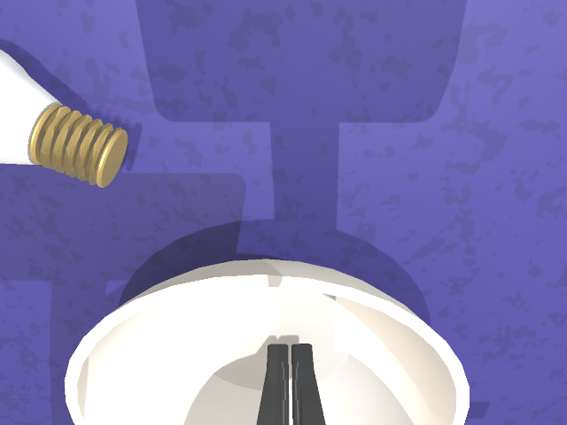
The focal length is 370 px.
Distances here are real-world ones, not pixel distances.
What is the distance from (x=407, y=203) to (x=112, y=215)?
0.265 feet

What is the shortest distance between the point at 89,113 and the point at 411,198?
8.3cm

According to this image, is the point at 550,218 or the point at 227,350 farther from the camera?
the point at 227,350

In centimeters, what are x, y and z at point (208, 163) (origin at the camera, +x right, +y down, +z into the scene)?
(-1.9, -1.3, 9.3)

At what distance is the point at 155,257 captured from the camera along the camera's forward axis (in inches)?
4.29

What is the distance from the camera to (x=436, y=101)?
0.08 meters

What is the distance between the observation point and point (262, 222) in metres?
0.10

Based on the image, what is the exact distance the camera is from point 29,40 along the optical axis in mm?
79

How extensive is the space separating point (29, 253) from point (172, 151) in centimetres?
5.8

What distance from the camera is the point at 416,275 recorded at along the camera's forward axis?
0.11 m

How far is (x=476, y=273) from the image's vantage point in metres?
0.11

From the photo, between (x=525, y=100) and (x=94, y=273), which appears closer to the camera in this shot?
(x=525, y=100)

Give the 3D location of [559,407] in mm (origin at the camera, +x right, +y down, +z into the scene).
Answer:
(110, 78, 146)

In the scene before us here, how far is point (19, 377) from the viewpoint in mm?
140

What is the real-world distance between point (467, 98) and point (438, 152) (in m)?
0.01

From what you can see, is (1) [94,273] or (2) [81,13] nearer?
(2) [81,13]

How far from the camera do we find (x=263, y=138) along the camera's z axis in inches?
3.53

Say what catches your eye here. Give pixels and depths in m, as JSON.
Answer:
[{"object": "bowl", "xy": [231, 335], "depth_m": 0.120}, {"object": "bulb", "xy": [54, 131], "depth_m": 0.072}]
